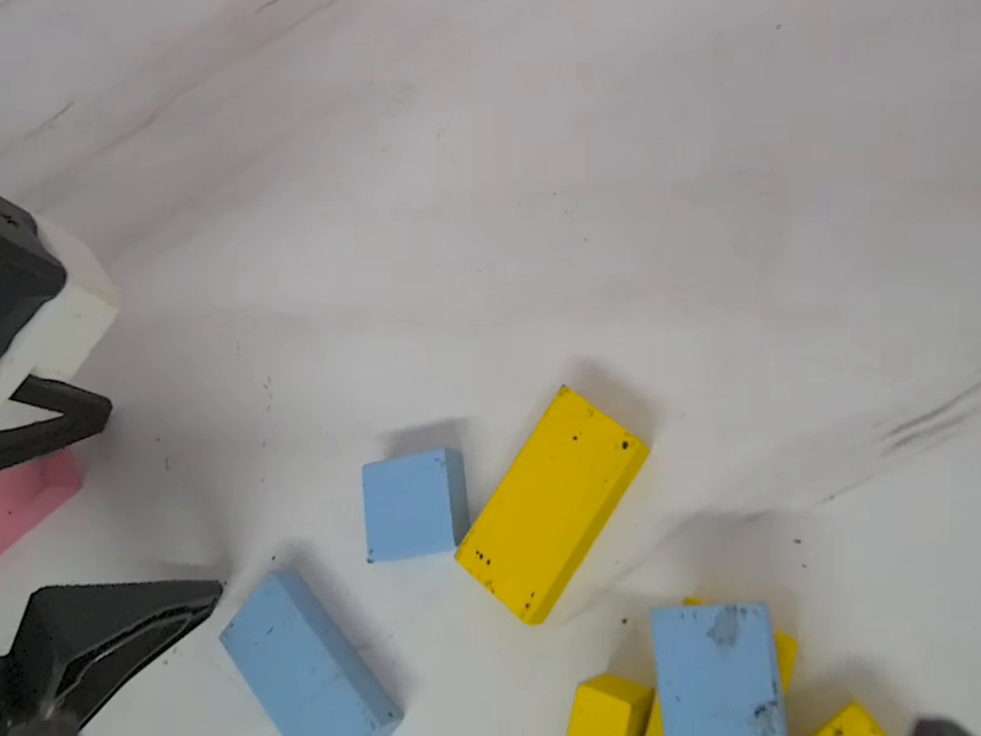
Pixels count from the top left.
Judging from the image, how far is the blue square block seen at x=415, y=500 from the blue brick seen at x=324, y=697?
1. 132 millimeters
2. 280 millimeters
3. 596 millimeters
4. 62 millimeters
4
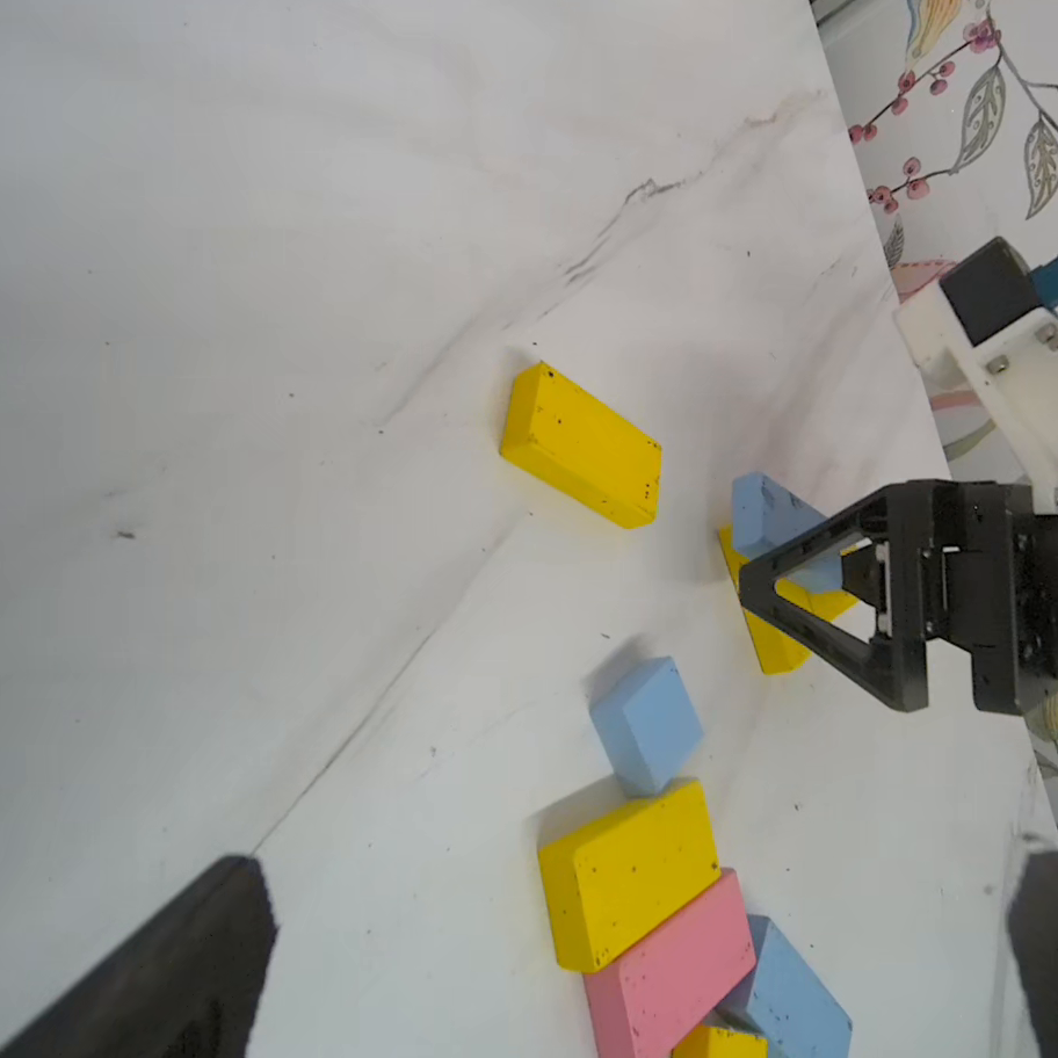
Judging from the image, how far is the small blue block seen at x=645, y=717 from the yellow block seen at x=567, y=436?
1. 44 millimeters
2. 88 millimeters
2
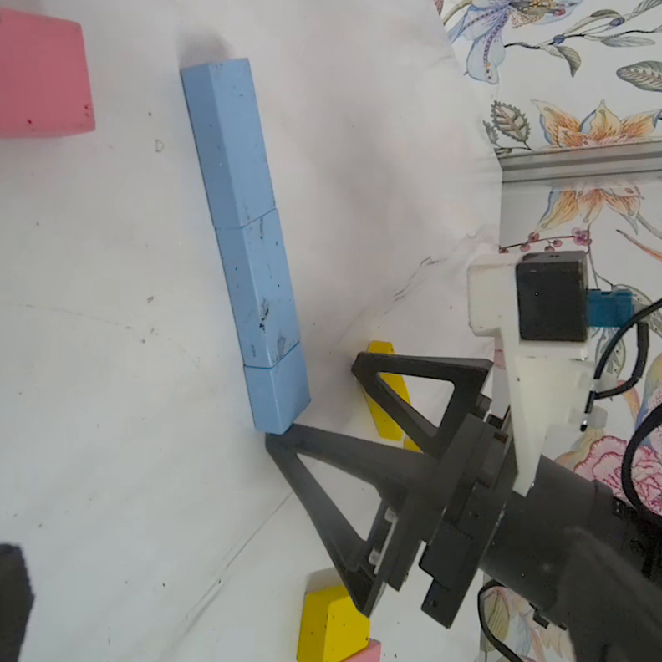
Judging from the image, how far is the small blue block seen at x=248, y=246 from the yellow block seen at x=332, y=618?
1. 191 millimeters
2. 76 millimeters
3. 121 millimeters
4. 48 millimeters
1
